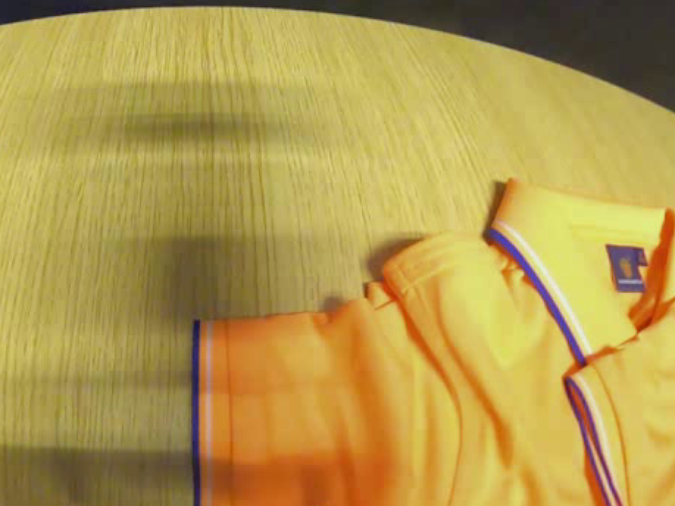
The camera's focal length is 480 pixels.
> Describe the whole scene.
An orange collared shirt with blue and white trim lies on a light wooden table with a curved edge. Soft shadows fall across the left side of the table, and the area beyond the table is dark.
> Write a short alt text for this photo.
Orange shirt with striped trim on a wooden table
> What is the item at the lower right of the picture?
An orange polo shirt
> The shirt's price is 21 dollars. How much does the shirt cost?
21 dollars
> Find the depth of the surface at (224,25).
283 mm.
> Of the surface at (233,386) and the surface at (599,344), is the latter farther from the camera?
Yes.
